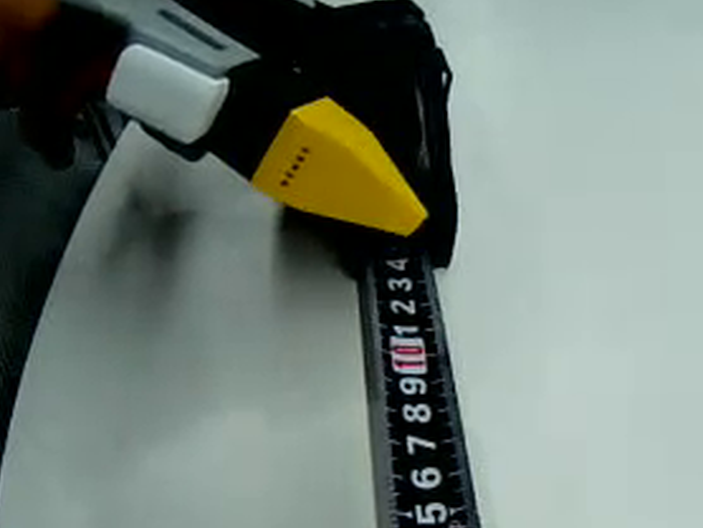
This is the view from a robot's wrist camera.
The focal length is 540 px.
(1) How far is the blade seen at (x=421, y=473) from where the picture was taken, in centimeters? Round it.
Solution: 12 cm
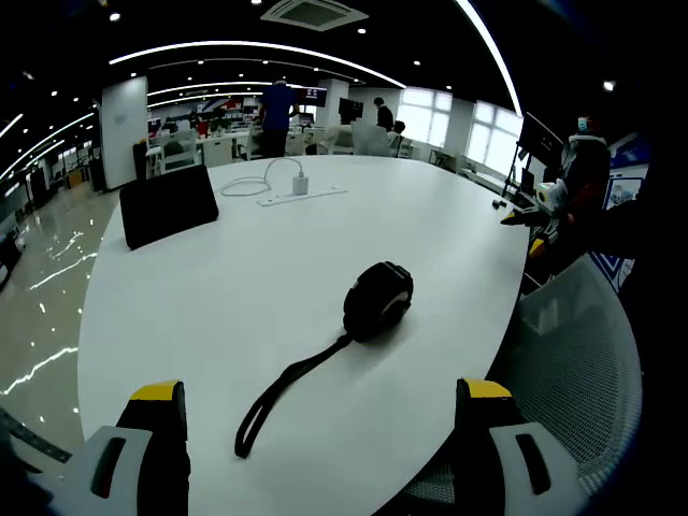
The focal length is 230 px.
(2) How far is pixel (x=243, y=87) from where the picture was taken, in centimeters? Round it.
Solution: 450 cm
